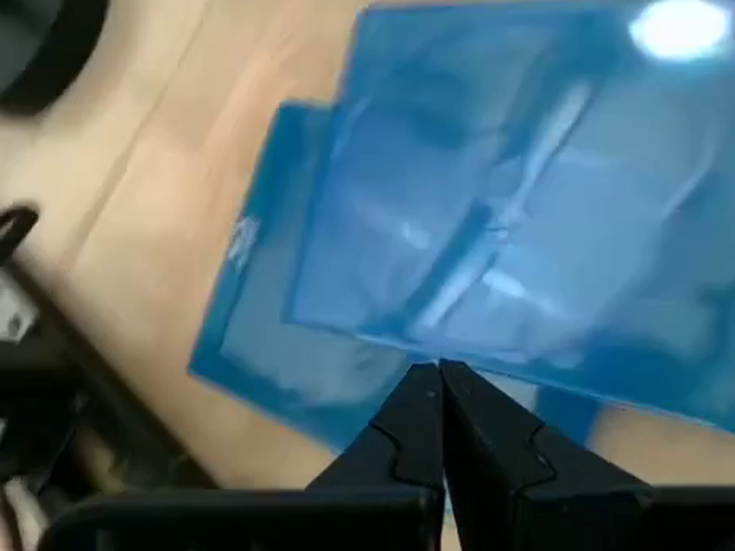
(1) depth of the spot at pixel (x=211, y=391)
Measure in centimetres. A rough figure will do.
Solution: 26 centimetres
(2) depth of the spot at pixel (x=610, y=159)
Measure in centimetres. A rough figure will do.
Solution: 18 centimetres
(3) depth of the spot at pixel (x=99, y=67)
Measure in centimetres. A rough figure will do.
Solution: 34 centimetres
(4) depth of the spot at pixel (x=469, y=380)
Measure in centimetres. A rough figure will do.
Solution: 9 centimetres
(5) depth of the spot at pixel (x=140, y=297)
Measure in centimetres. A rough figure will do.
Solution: 29 centimetres
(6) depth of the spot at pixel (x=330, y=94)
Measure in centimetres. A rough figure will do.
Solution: 26 centimetres
